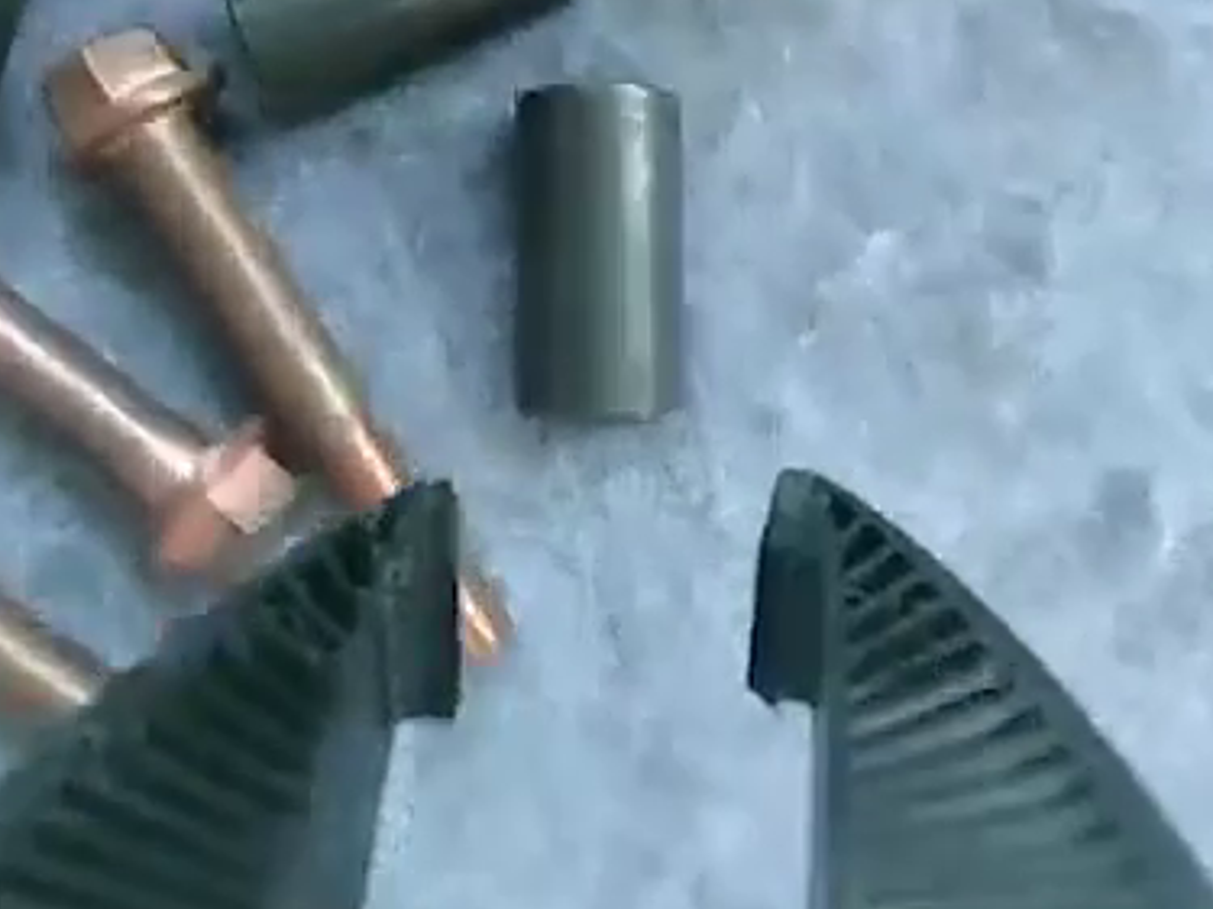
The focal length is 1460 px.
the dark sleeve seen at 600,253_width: 0.7 inches
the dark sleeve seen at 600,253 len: 1.4 inches
